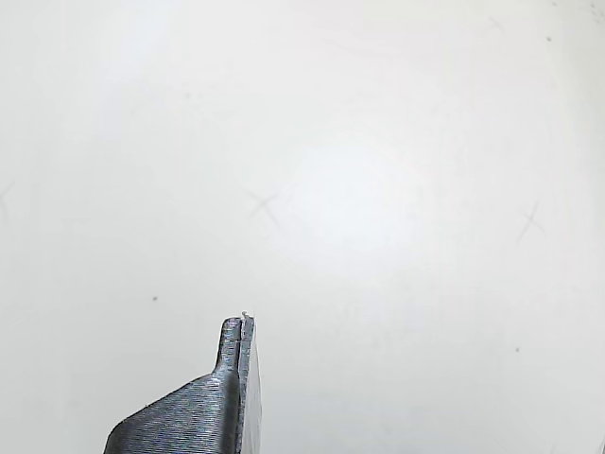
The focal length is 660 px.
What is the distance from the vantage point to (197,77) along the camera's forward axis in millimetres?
259

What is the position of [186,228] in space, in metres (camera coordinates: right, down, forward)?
(-0.048, 0.000, 0.232)

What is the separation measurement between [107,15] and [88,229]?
0.107 m

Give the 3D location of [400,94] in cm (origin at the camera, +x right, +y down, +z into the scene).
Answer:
(3.4, -5.7, 26.8)

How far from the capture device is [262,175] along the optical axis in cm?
24.4

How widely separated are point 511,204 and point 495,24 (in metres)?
0.100

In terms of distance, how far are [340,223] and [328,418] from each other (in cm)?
7.2

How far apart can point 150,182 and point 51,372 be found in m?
0.081

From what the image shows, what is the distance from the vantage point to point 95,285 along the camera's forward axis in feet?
0.718

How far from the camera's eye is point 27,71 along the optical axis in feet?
0.823

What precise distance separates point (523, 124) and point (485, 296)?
0.277 ft

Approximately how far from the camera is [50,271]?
0.716ft

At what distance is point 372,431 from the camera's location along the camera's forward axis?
0.211 m

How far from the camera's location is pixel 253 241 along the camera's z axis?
233 mm

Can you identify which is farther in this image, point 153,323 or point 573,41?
point 573,41

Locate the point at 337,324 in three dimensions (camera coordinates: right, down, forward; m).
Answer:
(0.006, 0.033, 0.225)

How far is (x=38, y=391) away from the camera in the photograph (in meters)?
0.200

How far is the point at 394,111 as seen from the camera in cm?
26.4

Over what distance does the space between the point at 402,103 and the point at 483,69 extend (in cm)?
4.8

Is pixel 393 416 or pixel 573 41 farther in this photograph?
pixel 573 41
